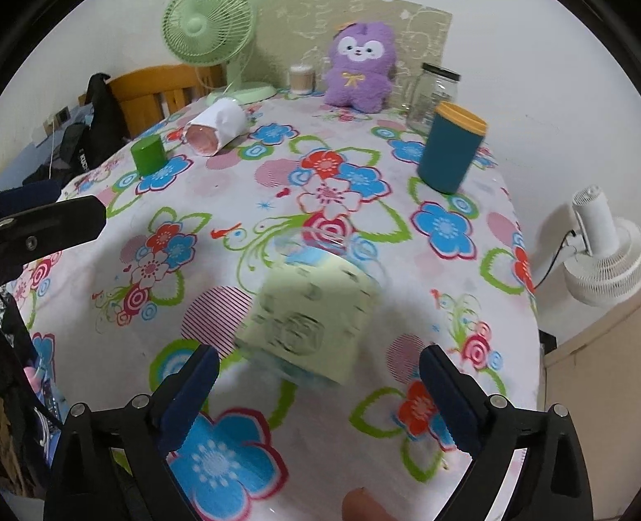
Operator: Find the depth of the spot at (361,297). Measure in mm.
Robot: 126 mm
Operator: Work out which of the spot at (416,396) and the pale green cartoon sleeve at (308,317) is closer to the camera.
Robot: the pale green cartoon sleeve at (308,317)
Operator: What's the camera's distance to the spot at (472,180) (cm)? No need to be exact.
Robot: 33 cm
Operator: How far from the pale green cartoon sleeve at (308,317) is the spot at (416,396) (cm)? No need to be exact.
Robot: 11 cm
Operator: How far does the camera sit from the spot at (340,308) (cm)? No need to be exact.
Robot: 12 cm
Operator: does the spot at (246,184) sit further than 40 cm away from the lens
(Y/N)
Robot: N
